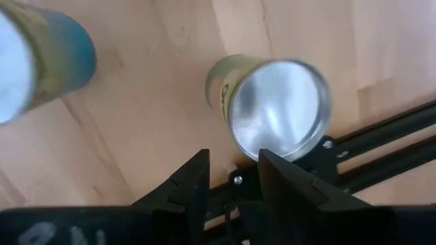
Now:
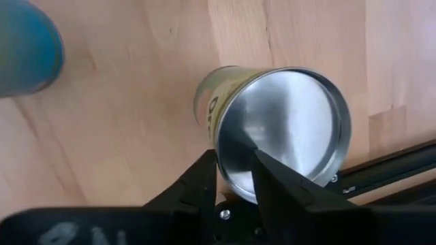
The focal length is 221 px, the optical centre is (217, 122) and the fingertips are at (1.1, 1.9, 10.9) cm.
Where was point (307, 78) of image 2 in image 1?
[298, 66]
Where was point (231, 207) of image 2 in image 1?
[243, 174]
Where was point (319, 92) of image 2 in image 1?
[308, 77]
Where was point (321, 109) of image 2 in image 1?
[309, 90]
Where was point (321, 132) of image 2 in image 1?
[309, 108]
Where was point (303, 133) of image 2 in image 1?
[296, 110]
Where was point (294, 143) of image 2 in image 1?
[290, 118]
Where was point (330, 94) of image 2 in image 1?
[316, 78]
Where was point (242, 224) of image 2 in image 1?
[252, 187]
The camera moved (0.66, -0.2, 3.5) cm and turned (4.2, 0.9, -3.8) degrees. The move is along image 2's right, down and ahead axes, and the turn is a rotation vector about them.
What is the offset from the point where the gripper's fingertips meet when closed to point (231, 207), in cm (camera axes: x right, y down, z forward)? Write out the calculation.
In image 1: (243, 174)
Lens distortion: small, but there's too little parallax to triangulate reliably
Depth by eye ≈ 18.9 cm
Right of the camera = (x - centre x) · depth / focal length = (231 - 217) · 18.9 / 221 = 1.2 cm
Down from the camera = (y - centre y) · depth / focal length = (207 - 122) · 18.9 / 221 = 7.3 cm
From the fingertips = (right, down, depth) - fingertips = (1.2, 7.3, 18.9) - (1.1, 1.9, 10.9) = (0.1, 5.4, 8.0) cm
Is that point where the fingertips would close? no
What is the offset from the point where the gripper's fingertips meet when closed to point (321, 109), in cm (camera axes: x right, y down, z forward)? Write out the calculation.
In image 1: (309, 90)
Lens distortion: small
Without the rotation = (309, 90) rotated by (-4.2, -0.9, 3.8) degrees = (306, 112)
Parallax in x = 306 - 321 = -15 px
Pixels from centre = 306 - 217 = 89 px
Depth = (focal length · move right - pixels from centre · move ahead) / parallax = (221 · 0.66 - 89 · 3.5) / (-15) = (145.86 - 311.5) / (-15) = -165.64 / (-15) = 11.0 cm
Right of the camera = (x - centre x) · depth / focal length = (321 - 217) · 11.0 / 221 = 5.2 cm
Down from the camera = (y - centre y) · depth / focal length = (109 - 122) · 11.0 / 221 = -0.6 cm
From the fingertips = (right, down, depth) - fingertips = (5.2, -0.6, 11.0) - (1.1, 1.9, 10.9) = (4.1, -2.5, 0.1) cm
Is that point where the fingertips would close? no
